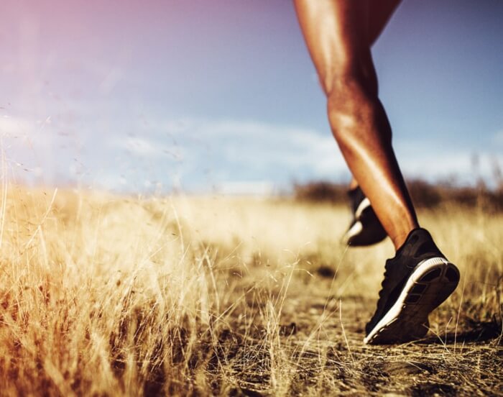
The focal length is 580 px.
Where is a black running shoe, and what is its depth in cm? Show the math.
Position in the image: (411, 290)
Edge pixels: (385, 342), (434, 243)
Size in the image = sqrt((434 - 385)^2 + (342 - 243)^2) = 110 px
True size ≈ 20.0 cm
Distance = focal length * true size / size in the image = 580 * 20.0 / 110 = 105.5 cm
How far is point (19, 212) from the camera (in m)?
1.225
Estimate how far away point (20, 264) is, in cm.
109.3
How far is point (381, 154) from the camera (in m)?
1.141
